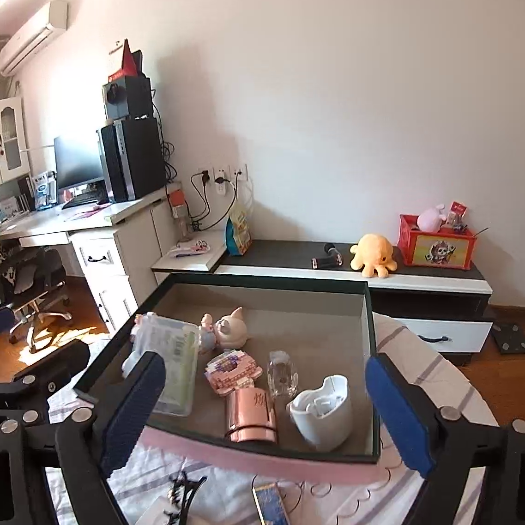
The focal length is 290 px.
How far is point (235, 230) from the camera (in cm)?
124.2
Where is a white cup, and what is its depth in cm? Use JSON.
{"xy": [322, 412], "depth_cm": 20.6}
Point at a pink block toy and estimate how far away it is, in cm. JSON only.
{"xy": [232, 371], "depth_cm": 27.1}
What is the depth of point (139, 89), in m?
0.989
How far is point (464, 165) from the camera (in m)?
0.988
